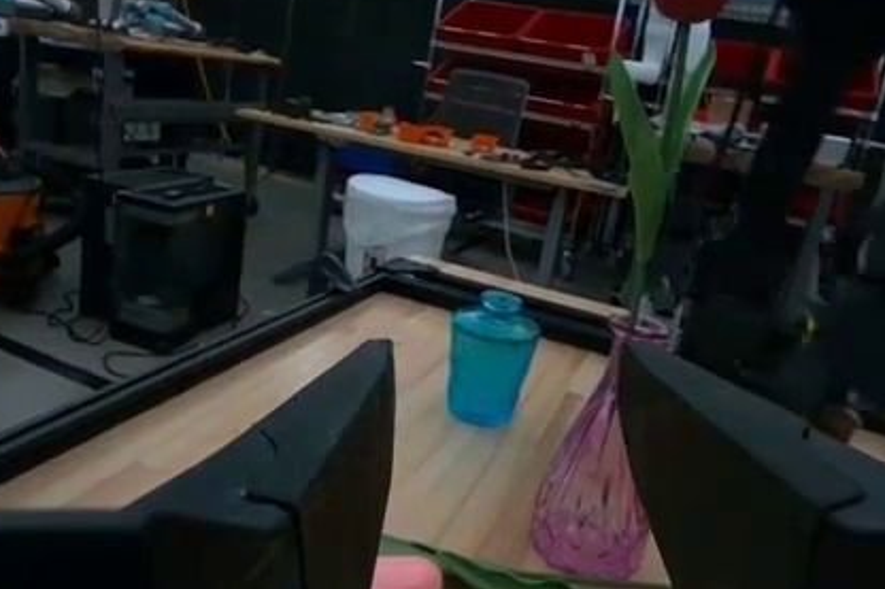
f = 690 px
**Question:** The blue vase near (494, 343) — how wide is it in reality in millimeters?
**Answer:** 59 millimetres

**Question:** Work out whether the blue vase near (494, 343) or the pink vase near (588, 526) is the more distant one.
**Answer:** the blue vase

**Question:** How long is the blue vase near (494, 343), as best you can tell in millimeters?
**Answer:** 106 millimetres

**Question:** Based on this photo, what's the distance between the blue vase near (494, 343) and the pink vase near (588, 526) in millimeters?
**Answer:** 158 millimetres

